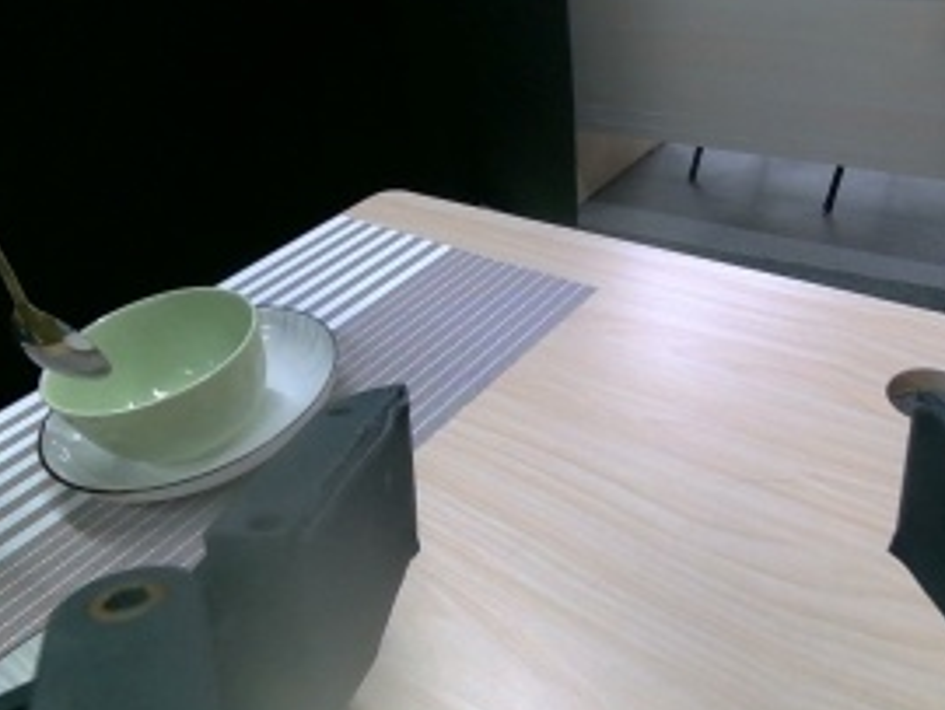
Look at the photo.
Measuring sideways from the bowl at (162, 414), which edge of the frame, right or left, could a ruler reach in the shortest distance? Left.
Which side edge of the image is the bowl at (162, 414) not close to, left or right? Right.
